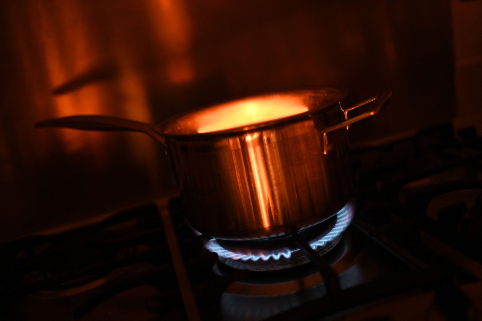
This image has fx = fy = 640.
Operator: is the spot at (79,138) nearer to camera compared to the gas burner at (282,246)
Return a boolean.
Robot: False
Operator: what depth is the saucepan at (255,159) at
Robot: The range from the camera to the saucepan at (255,159) is 25.5 in.
Operator: What is the distance between the camera and the pan handle at (101,124)?
Robot: From the lens, the pan handle at (101,124) is about 29.1 in away.
Operator: Please report the distance between the lens and the spot at (452,216).
Robot: The spot at (452,216) sits 26.9 in from the camera.
